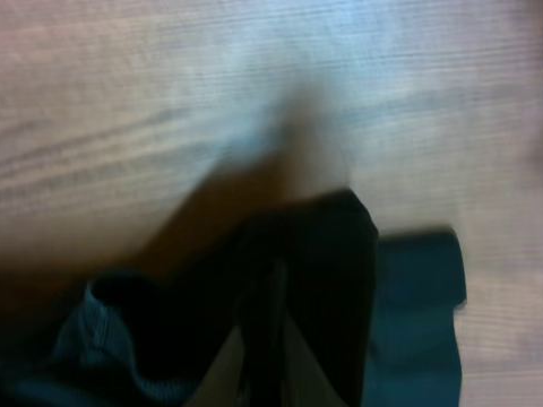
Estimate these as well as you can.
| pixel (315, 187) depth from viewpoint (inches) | 9.4 |
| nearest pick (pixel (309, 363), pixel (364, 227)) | pixel (309, 363) |
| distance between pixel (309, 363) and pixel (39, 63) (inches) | 10.0 |
